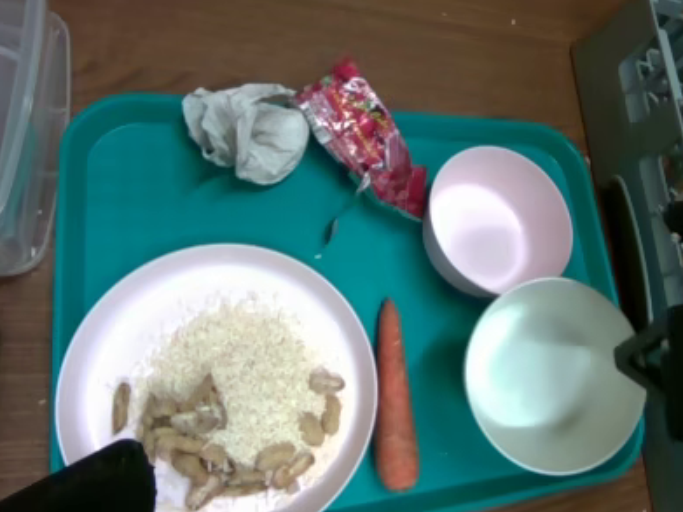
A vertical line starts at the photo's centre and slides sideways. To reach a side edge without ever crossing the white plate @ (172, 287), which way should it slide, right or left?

right

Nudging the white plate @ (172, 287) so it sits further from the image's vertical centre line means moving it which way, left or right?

left

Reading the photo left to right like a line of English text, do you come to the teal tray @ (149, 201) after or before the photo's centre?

before

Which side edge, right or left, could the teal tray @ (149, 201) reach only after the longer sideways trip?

right

